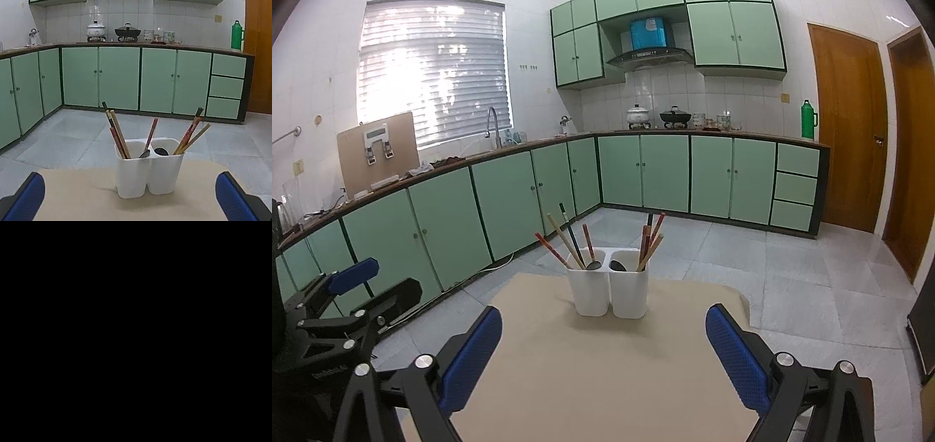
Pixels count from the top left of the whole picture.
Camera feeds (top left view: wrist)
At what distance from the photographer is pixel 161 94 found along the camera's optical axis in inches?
88.90

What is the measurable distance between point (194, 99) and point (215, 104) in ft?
0.772

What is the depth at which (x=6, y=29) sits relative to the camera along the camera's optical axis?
6.419ft

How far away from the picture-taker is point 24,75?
1680 mm

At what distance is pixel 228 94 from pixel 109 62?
51.79 inches

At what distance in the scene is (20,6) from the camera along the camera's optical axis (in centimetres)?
210.4

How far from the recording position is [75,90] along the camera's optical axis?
7.984 ft

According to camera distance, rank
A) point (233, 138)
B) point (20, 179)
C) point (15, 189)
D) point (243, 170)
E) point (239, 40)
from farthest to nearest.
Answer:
point (239, 40) > point (233, 138) > point (243, 170) > point (20, 179) > point (15, 189)

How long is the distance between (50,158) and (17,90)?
0.656 metres

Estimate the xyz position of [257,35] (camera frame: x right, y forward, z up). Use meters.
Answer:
(1.575, 2.316, 0.972)

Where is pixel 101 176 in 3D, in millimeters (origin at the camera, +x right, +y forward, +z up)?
(-91, 540, -174)

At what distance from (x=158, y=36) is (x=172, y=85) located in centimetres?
57.0

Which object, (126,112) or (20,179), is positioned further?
(126,112)

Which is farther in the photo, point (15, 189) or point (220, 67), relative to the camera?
point (220, 67)

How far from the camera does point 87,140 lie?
1786mm

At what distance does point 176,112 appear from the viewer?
7.519ft

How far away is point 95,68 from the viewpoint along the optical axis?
2291mm
